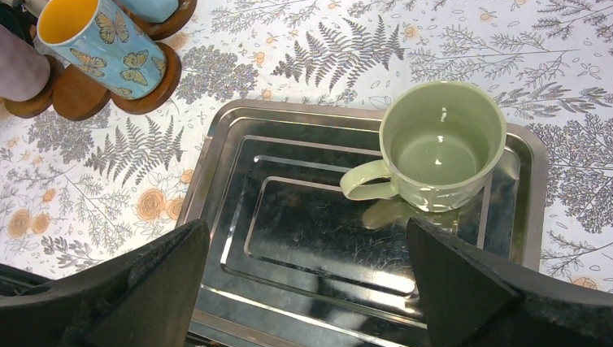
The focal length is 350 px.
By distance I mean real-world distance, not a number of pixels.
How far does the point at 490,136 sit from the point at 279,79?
0.252m

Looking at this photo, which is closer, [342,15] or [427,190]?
[427,190]

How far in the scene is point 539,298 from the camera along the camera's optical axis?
0.064 meters

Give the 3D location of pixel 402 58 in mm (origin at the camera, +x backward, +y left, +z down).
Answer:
(-389, -105, -126)

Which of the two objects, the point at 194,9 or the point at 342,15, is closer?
the point at 342,15

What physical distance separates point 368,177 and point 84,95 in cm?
45.2

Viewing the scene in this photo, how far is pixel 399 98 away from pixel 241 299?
0.795 feet

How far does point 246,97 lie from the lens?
435mm

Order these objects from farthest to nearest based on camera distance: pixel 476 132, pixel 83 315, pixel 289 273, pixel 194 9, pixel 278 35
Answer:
pixel 194 9 > pixel 278 35 > pixel 289 273 > pixel 476 132 > pixel 83 315

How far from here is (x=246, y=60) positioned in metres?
0.454

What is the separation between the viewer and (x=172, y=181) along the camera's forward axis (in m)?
0.425

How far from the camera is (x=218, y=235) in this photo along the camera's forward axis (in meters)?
0.381

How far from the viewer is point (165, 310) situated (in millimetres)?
105

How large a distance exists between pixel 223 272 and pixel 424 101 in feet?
0.842

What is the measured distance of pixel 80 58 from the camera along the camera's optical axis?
1.265 ft

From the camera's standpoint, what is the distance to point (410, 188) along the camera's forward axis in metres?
0.269

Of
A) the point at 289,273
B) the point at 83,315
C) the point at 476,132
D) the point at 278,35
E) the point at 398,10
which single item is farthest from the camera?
the point at 278,35

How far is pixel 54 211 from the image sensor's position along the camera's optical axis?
0.466 m

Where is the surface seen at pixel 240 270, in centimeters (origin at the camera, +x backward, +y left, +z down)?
(-36.0, 6.8, 10.0)

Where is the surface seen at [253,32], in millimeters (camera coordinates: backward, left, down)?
(-468, 70, -186)

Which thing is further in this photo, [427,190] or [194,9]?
[194,9]

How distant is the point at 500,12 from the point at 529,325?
40.1cm

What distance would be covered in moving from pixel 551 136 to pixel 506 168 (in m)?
0.050
